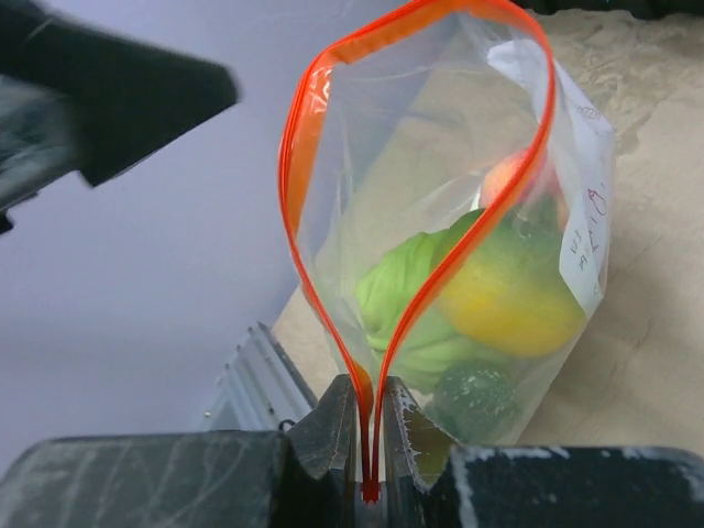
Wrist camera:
Between point [681, 276] and point [619, 196], the object deeper in the scene is point [619, 196].
Relative to point [690, 327], point [185, 358] is further back by 0.348 m.
The distance from the camera to point [629, 90] is 0.360 m.
Looking through the camera, point [235, 311] is about 0.617 m away.
Judging by eye, point [648, 325] is 0.280 m from the camera.
The 3D distance between point [681, 276] and point [185, 358] comes to 0.539 m.
